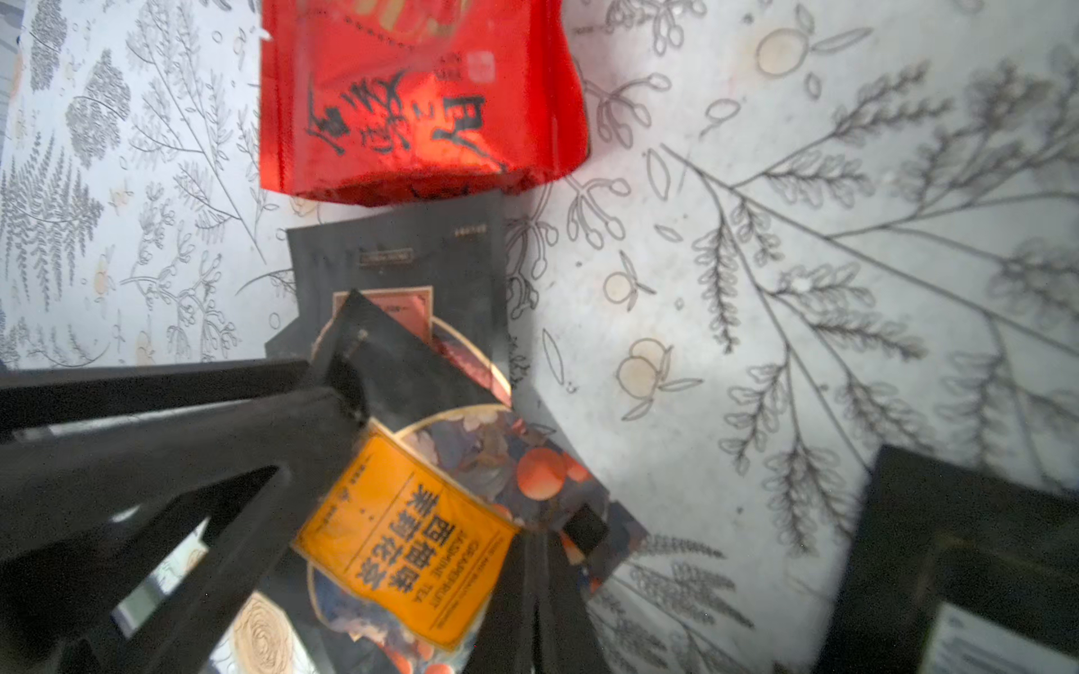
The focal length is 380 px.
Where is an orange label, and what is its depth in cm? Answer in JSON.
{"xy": [399, 534], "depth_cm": 9.2}
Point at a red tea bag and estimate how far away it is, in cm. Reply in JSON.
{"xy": [425, 99], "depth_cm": 8.3}
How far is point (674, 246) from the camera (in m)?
0.09
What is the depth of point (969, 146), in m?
0.07
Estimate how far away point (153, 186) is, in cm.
18.2
